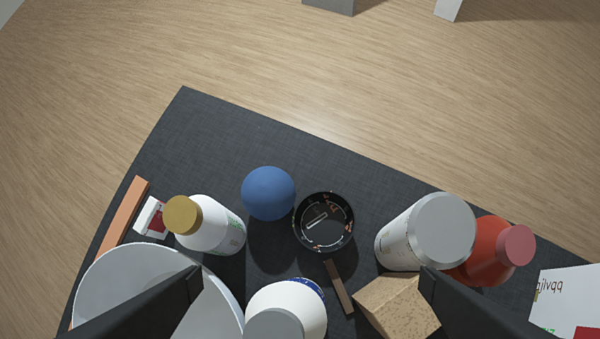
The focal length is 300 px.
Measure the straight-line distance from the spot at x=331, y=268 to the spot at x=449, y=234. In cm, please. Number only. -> 14.9
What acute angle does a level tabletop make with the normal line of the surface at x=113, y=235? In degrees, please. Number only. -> 90
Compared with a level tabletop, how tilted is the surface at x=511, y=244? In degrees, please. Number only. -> 0
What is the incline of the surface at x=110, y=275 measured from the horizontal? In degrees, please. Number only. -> 76
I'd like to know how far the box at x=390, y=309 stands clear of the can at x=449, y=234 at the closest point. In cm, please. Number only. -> 0.5
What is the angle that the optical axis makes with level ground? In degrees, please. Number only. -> 70
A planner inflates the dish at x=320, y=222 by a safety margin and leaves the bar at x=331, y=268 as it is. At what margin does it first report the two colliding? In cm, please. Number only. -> 1.2
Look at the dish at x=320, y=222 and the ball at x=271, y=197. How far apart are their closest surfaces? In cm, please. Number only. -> 0.3
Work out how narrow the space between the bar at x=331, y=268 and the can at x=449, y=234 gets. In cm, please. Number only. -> 4.4
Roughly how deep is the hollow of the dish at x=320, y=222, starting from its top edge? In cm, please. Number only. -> 2.1
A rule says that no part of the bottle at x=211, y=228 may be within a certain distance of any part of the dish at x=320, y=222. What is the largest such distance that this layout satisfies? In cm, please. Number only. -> 5.4
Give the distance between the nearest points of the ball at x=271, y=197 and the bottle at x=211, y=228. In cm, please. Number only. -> 1.3
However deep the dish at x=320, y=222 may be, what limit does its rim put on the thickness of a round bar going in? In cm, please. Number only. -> 6.0
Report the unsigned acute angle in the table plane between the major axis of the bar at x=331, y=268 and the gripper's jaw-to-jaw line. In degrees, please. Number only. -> 67
